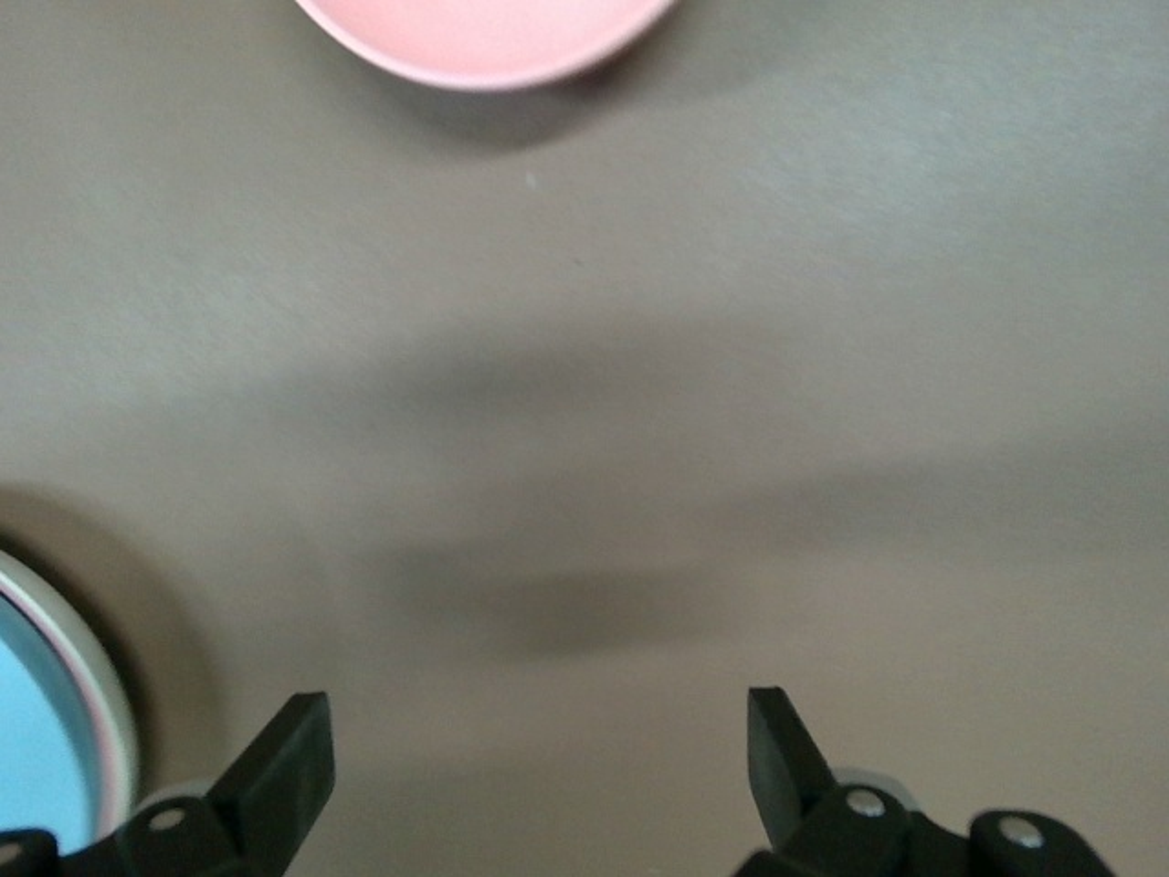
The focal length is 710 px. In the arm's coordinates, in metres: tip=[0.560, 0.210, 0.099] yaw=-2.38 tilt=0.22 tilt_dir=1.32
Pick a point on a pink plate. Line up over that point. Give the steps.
Pink plate: at (452, 44)
Spot straight below the gripper: (604, 547)
Error right in the picture ≈ -0.040 m
Error up in the picture ≈ 0.161 m
Picture right, in the arm's axes = (cos(yaw), sin(yaw)) = (cos(-2.38), sin(-2.38)) = (-0.724, -0.690)
Picture up, in the arm's axes = (-sin(yaw), cos(yaw)) = (0.690, -0.724)
Move = error right × picture right + error up × picture up = -0.040 × (-0.724, -0.690) + 0.161 × (0.690, -0.724) = (0.140, -0.089) m
New position = tip + move = (0.560, 0.210) + (0.140, -0.089) = (0.700, 0.121) m
Length of the move = √(0.140² + (-0.089)²) = 0.166 m
Lined up to begin with (within 0.02 m)? 0.166 ≥ 0.02, so no
